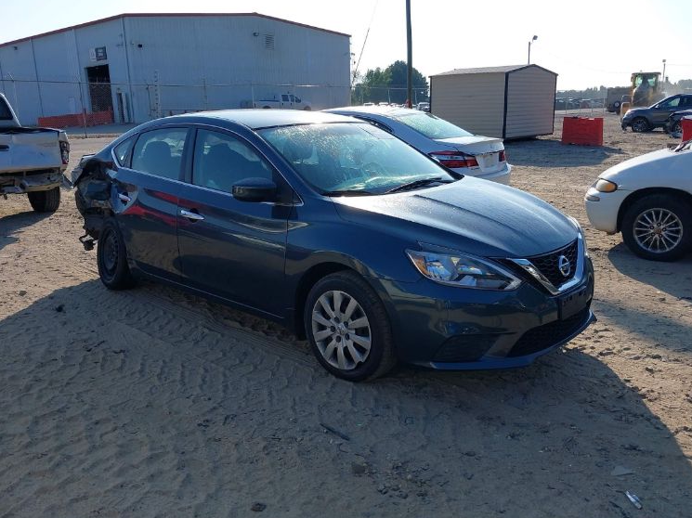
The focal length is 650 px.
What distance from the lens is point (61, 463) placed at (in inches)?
127

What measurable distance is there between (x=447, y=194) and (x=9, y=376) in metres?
3.13

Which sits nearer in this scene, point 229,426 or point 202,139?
point 229,426

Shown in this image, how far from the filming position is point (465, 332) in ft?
11.8

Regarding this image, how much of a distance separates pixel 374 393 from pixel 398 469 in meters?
0.80

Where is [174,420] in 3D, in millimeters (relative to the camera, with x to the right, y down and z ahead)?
(-975, 914, 3656)

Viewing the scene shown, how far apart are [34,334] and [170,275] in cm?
111

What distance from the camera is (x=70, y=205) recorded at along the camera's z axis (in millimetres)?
10749

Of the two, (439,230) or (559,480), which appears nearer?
(559,480)

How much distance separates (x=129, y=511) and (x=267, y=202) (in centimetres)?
213

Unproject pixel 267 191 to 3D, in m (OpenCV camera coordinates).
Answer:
(-0.51, -0.44, 4.18)

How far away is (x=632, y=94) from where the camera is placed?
49450mm

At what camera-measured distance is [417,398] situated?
3.91m

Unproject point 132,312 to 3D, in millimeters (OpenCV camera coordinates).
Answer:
(-1807, 452, 5441)

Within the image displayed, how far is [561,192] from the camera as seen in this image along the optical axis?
36.7ft

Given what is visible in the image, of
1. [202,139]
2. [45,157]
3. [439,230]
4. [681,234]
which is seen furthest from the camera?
[45,157]

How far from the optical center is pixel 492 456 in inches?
130

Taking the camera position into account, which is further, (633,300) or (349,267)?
(633,300)

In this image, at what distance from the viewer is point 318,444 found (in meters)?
3.42

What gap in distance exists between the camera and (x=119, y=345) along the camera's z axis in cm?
473

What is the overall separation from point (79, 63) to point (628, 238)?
44.3 m

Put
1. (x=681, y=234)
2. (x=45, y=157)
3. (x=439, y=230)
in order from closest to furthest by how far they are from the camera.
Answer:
(x=439, y=230), (x=681, y=234), (x=45, y=157)

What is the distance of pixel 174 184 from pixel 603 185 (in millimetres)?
4552
